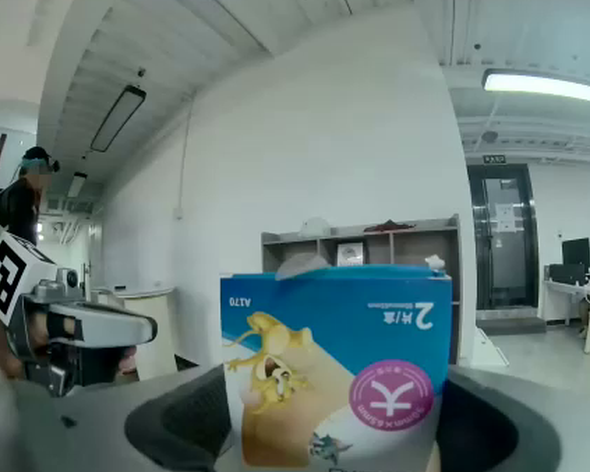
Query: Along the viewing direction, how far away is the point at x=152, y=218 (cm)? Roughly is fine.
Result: 200 centimetres
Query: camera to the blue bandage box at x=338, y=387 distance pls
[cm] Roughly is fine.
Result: 5 centimetres
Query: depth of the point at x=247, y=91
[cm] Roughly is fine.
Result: 146 centimetres
